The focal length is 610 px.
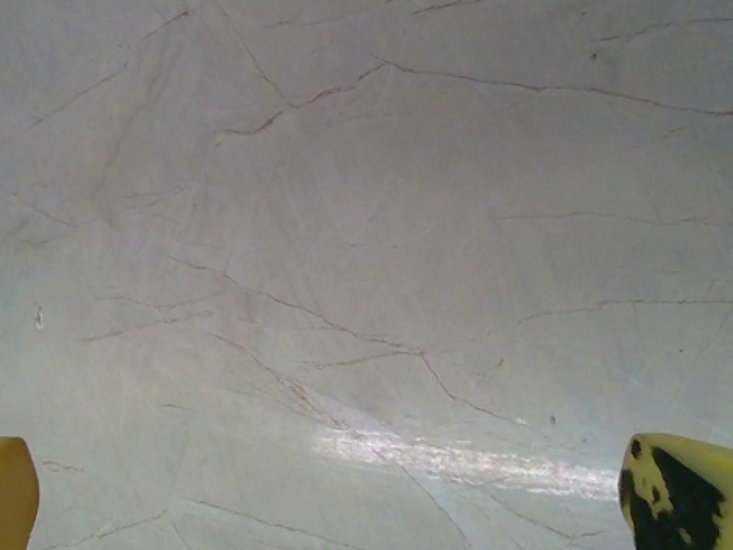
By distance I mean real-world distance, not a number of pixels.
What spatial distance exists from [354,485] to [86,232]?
0.495 ft

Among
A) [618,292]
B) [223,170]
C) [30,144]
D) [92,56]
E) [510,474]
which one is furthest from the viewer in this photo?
[30,144]

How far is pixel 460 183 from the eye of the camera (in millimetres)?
173

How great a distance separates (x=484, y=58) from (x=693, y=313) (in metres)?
0.082

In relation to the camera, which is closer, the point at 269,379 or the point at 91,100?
the point at 269,379

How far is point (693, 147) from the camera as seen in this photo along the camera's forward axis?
146 mm

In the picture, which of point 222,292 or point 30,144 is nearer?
point 222,292

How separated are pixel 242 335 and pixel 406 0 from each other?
0.124 metres

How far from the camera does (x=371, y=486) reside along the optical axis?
0.203 metres

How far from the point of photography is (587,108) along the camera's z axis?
0.155 m

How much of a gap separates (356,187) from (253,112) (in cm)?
4.6

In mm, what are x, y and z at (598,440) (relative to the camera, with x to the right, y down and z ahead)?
(60, 43, 167)

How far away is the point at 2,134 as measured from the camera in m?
0.270

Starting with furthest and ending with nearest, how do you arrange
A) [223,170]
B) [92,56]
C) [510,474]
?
[92,56], [223,170], [510,474]

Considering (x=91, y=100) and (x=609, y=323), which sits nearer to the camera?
(x=609, y=323)

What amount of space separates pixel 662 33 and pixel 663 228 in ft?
0.150

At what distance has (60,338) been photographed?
0.888ft

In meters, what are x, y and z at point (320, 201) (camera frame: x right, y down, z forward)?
(-0.015, -0.024, 0.195)

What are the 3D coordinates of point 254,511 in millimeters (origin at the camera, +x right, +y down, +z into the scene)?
(-42, 88, 229)

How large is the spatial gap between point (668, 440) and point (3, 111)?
0.957ft

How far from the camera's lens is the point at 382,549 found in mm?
204

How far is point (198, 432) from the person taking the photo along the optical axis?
0.237m

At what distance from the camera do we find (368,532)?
0.206 m
